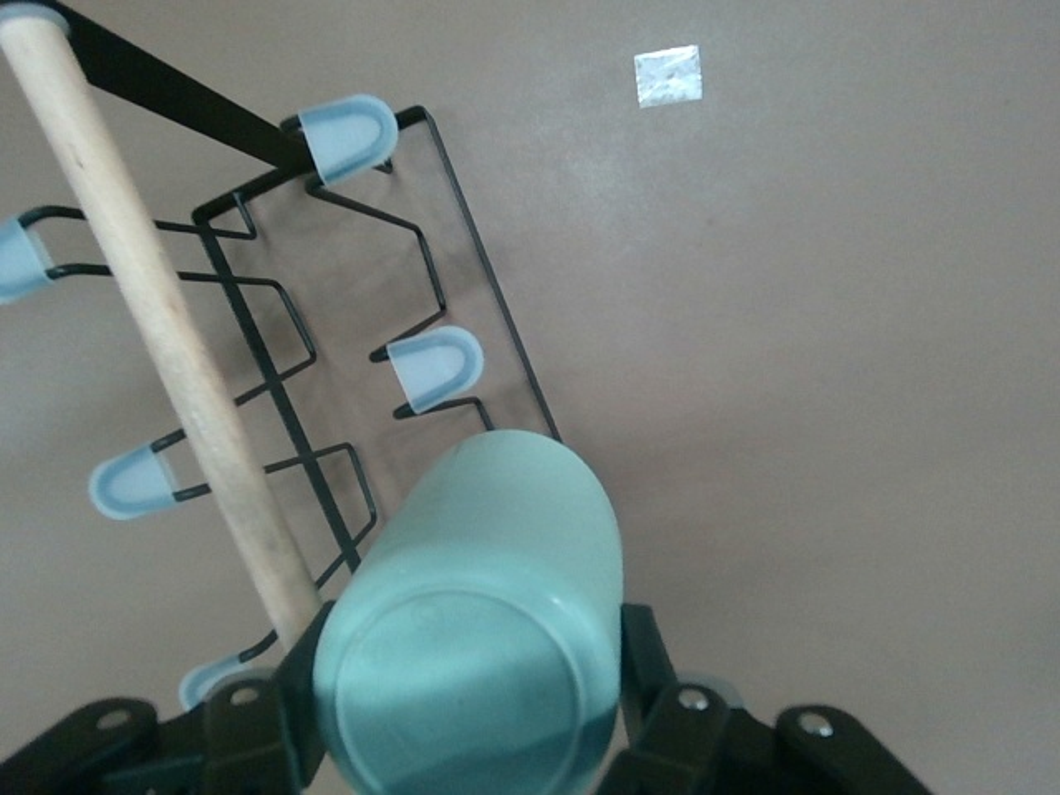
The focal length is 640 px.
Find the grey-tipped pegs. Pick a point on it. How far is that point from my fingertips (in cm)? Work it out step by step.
Where the fingertips would meet: at (492, 633), depth ~ 16.4 cm
Grey-tipped pegs: at (436, 366), depth ~ 17.9 cm
Ahead = object depth - fingertip depth = 17.9 - 16.4 = 1.5 cm
Right of the fingertips ~ -1.6 cm
Down from the fingertips ~ -6.9 cm
Total distance = sqrt(ahead**2 + right**2 + down**2) = sqrt(1.5**2 + (-1.6)**2 + (-6.9)**2) = 7.2 cm
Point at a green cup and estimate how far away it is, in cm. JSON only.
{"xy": [481, 640], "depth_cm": 11.0}
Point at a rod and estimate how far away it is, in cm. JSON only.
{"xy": [149, 317], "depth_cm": 14.7}
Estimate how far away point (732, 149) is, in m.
0.31
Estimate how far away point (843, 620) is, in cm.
33.9
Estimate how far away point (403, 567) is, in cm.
11.3
